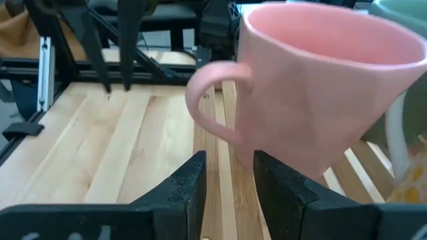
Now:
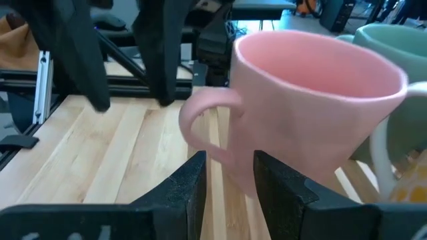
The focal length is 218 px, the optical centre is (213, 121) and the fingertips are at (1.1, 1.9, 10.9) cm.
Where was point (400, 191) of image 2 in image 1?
[415, 171]
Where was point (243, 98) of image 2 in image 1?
[254, 72]
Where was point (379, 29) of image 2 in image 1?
[398, 0]
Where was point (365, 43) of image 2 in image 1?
[383, 14]
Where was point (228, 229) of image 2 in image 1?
[236, 210]
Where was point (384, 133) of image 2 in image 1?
[401, 110]
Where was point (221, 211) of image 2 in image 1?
[228, 192]
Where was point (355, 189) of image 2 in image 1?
[366, 171]
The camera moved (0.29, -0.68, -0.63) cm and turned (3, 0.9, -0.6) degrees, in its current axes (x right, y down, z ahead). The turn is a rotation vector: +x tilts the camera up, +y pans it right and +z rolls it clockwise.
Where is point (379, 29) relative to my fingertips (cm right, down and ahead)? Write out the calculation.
Same point in image 1: (398, 0)
Lens distortion: small
Corrected for the turn = (398, 0) rotated by (-3, -0.9, 0.6) degrees = (389, 18)
Disparity in y = 18 - 29 = -11 px
Pixels from centre = 18 - 121 = -103 px
Depth = (focal length × move down - pixels from centre × move ahead) / disparity = (218 × (-0.68) - (-103) × (-0.63)) / (-11) = (-148.24 - 64.89) / (-11) = -213.13 / (-11) = 19.4 cm
Right of the camera ≈ 15.0 cm
Down from the camera ≈ -8.4 cm
From the fingertips = (right, down, depth) - fingertips = (15.0, -8.4, 19.4) - (1.1, 1.9, 10.9) = (13.9, -10.3, 8.5) cm
Between the fingers? no
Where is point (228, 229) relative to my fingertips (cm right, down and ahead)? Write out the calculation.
Same point in image 1: (236, 210)
Lens distortion: small
Corrected for the turn = (236, 210) rotated by (-3, -0.9, 0.6) degrees = (232, 224)
Disparity in y = 224 - 229 = -5 px, too small to triangulate
Depth by eye ≈ 14.4 cm
Right of the camera = (x - centre x) × depth / focal length = (228 - 213) × 14.4 / 218 = 1.0 cm
Down from the camera = (y - centre y) × depth / focal length = (229 - 121) × 14.4 / 218 = 7.1 cm
From the fingertips = (right, down, depth) - fingertips = (1.0, 7.1, 14.4) - (1.1, 1.9, 10.9) = (-0.1, 5.2, 3.5) cm
Between the fingers? no
